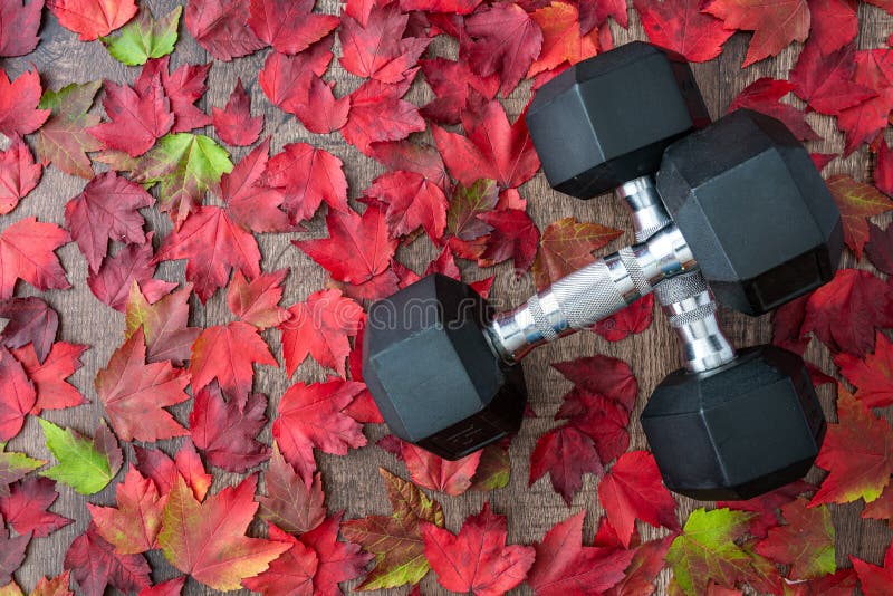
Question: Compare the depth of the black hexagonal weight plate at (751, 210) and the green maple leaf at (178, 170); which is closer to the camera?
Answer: the black hexagonal weight plate

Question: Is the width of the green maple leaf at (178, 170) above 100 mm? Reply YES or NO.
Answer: NO

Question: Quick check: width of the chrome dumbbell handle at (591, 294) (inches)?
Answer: approximately 1.2 in

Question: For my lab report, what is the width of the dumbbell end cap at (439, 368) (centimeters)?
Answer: approximately 10.2 cm

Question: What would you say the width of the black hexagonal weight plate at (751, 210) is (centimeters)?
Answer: approximately 9.9 cm

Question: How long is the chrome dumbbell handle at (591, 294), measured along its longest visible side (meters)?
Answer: approximately 0.124 m

